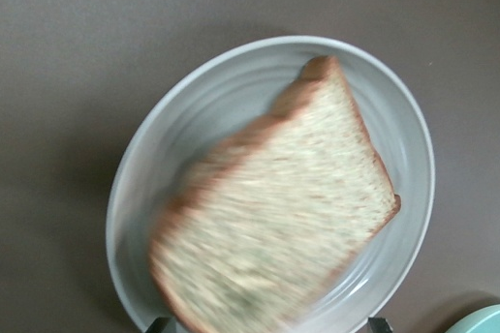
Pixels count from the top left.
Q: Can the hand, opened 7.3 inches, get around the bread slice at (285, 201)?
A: Yes.
